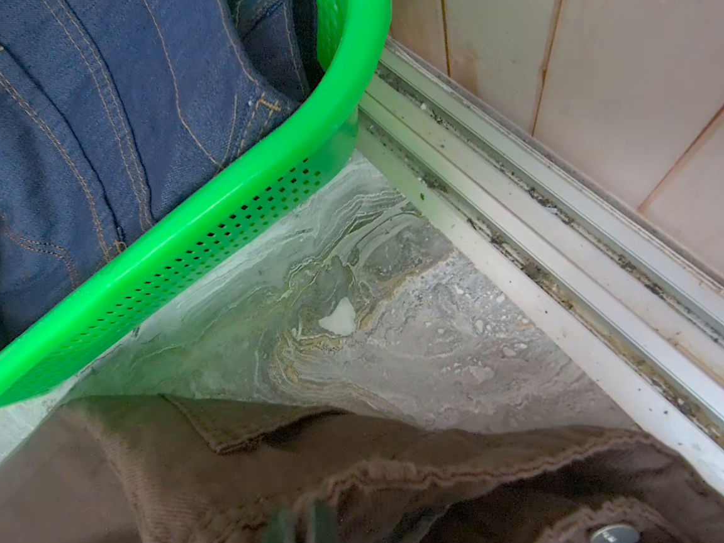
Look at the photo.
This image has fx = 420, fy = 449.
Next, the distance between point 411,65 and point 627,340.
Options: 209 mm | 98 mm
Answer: 209 mm
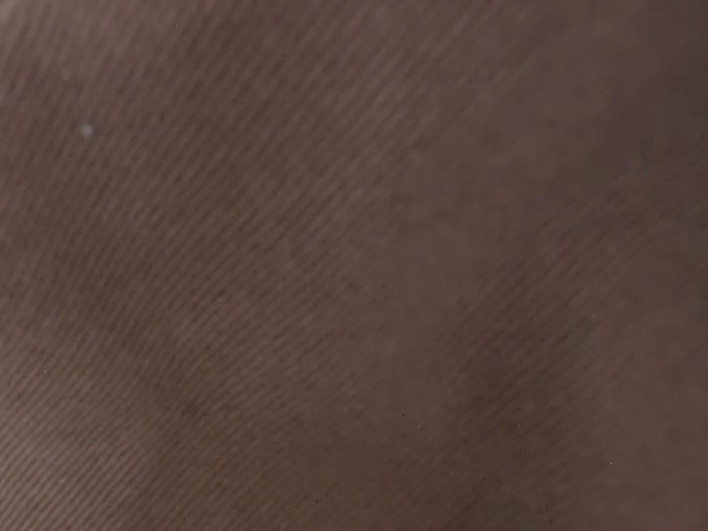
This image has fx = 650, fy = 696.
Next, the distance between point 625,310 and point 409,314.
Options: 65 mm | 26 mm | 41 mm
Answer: 26 mm
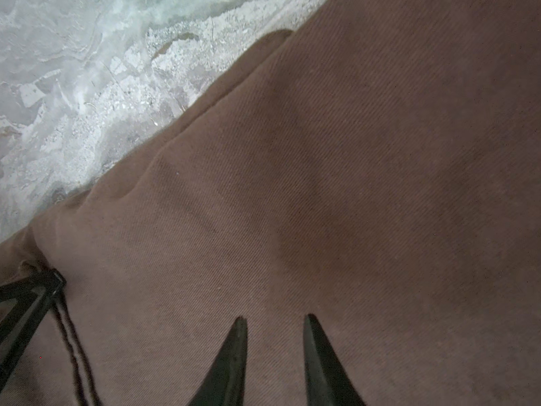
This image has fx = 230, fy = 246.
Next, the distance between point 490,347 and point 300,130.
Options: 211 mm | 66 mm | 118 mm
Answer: 118 mm
